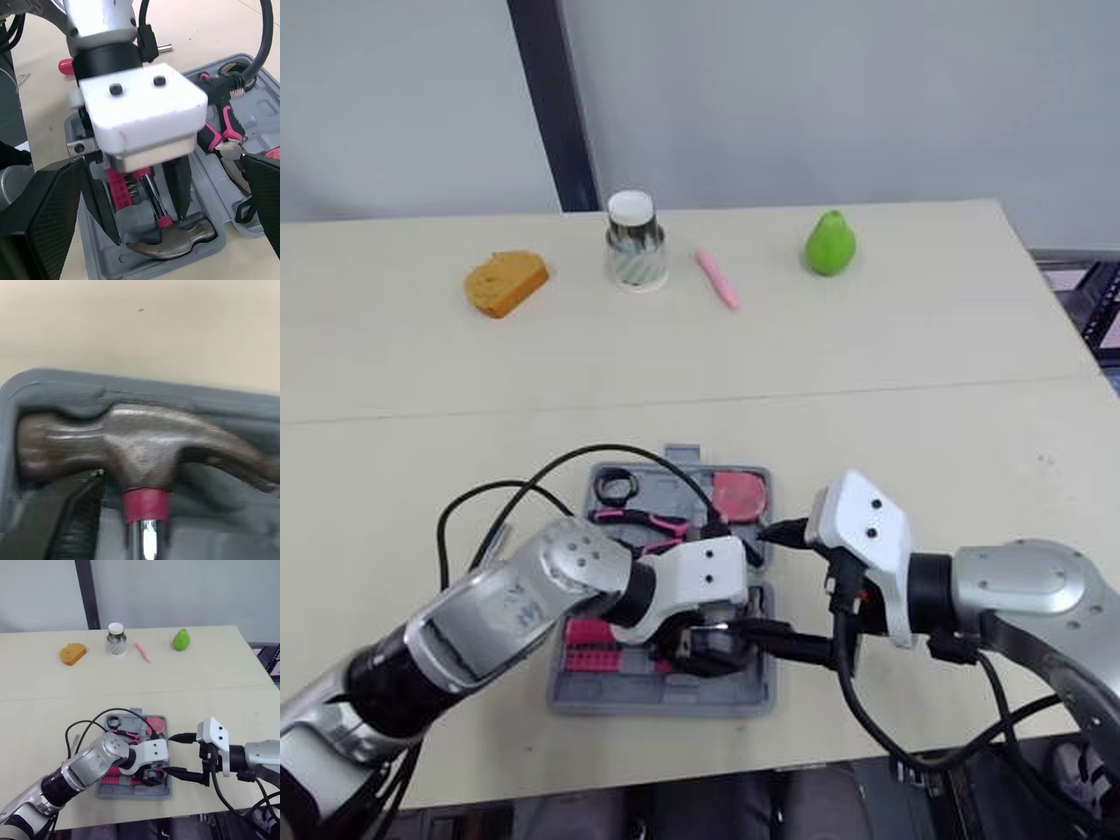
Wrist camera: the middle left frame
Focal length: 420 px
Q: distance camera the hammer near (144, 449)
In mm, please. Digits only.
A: 125
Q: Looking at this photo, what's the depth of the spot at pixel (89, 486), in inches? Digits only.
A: 3.9
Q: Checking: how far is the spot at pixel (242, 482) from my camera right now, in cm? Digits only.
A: 12.7
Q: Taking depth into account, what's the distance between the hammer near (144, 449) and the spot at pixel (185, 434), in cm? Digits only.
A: 1.3
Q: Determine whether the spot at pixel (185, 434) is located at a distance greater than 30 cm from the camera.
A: No.
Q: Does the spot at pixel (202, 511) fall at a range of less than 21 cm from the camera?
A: Yes.
